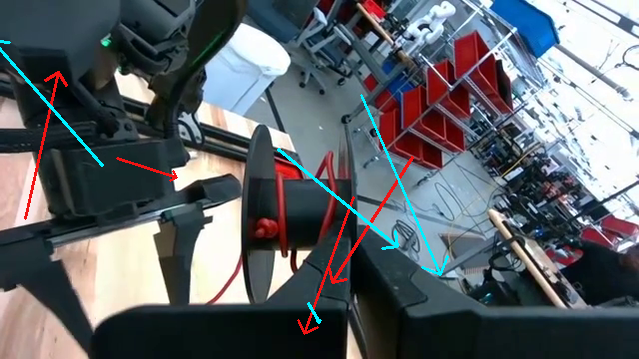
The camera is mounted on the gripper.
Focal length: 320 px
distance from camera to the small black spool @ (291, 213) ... 12 cm.
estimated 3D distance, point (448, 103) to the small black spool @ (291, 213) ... 336 cm.
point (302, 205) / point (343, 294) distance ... 6 cm.
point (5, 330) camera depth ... 33 cm.
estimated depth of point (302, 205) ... 12 cm.
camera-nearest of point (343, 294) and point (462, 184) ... Point (343, 294).
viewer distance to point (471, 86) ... 306 cm.
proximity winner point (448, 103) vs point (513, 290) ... Point (513, 290).
